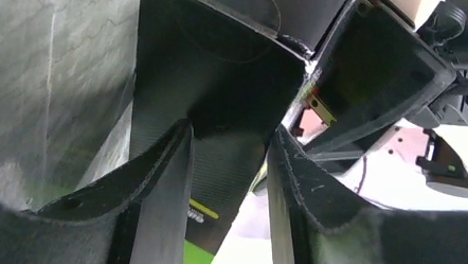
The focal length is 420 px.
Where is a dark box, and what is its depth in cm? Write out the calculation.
Location: (244, 13)
Opposite edges: (139, 18), (290, 104)
Span in pixels = √((290 − 139)² + (104 − 18)²) = 174 px
Actual span ≈ 5.1 cm
Depth = focal length × actual span ÷ span in pixels = 420 × 5.1 ÷ 174 = 12.3 cm
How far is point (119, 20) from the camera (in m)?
0.109
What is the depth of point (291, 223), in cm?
6.2
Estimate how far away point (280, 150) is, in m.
0.112
